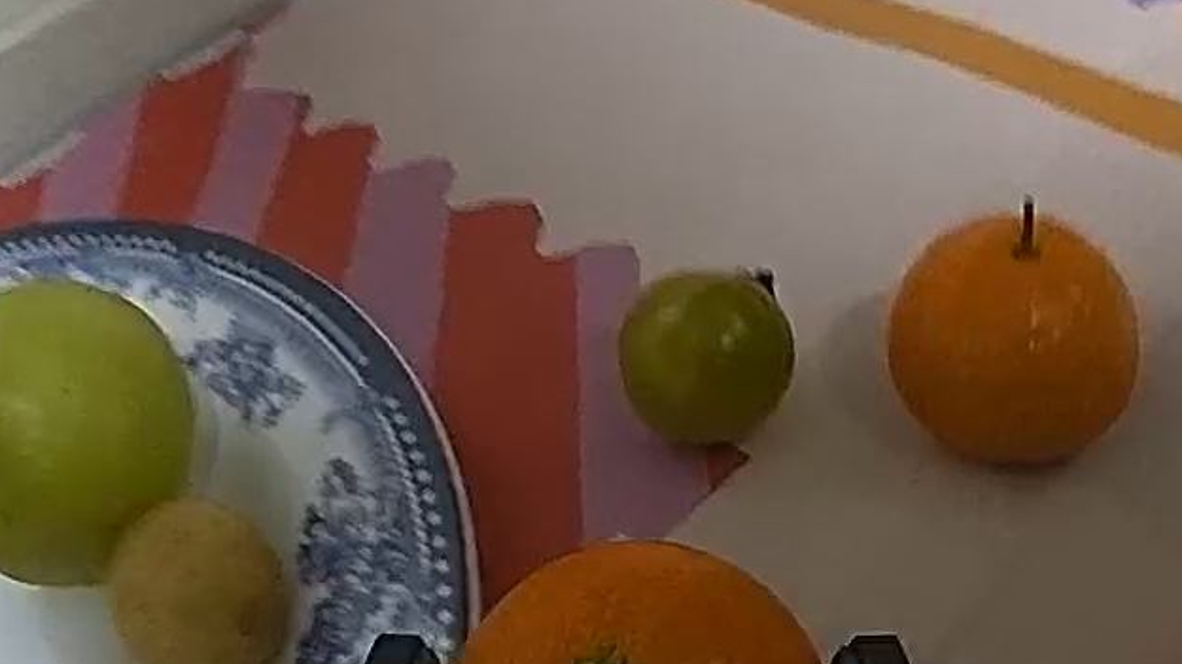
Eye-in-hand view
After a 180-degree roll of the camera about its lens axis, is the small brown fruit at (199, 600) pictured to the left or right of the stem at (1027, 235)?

Right

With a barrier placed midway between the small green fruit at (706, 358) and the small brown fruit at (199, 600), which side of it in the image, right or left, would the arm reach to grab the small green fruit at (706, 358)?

Right

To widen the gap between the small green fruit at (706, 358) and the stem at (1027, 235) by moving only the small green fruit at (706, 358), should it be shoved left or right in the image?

Left

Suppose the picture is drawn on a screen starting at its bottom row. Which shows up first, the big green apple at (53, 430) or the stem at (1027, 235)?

The big green apple

